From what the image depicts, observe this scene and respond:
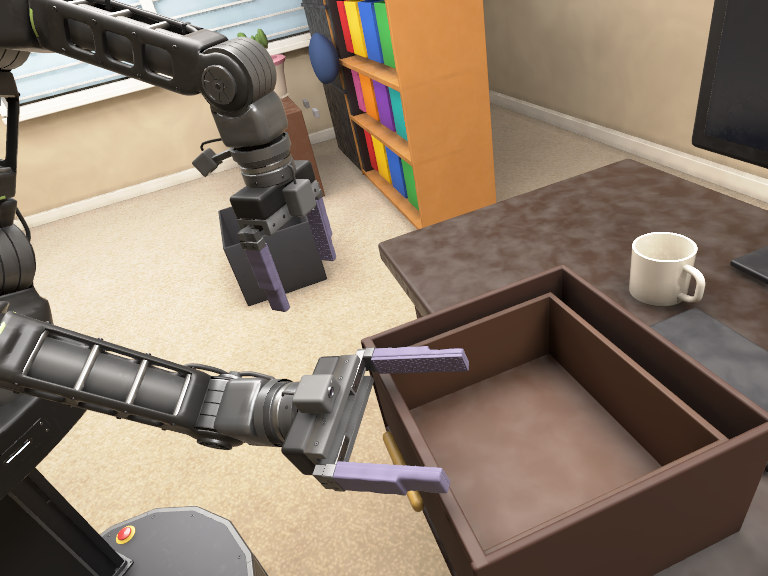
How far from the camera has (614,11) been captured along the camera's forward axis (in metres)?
2.871

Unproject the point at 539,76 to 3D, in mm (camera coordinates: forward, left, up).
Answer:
(3750, -1183, 1609)

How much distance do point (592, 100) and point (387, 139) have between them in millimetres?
1521

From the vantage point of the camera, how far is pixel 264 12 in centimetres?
383.4

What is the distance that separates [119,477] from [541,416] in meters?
1.655

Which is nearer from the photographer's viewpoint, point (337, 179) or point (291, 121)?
point (291, 121)

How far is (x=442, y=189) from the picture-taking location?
254.9 cm

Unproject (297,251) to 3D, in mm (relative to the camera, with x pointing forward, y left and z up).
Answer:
(2400, 421, 178)

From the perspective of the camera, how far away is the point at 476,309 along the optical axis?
0.635 metres

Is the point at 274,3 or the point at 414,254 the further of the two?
the point at 274,3

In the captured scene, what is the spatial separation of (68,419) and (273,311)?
166.1 centimetres

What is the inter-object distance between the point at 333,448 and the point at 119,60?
48.6 centimetres

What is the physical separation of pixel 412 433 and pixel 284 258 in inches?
79.03

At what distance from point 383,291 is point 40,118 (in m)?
3.245

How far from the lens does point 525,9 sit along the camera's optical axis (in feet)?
11.934

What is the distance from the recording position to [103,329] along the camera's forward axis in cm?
255.1

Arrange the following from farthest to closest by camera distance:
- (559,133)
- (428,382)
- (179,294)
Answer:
(559,133) > (179,294) > (428,382)

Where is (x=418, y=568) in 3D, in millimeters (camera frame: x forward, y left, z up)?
(1285, -90, -731)

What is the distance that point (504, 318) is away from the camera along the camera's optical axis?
0.638 meters

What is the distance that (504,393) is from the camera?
65.8 centimetres

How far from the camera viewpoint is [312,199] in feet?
1.971

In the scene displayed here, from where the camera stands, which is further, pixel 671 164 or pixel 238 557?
pixel 671 164

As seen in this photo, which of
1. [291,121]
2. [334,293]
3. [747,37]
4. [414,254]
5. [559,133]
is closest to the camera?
[747,37]
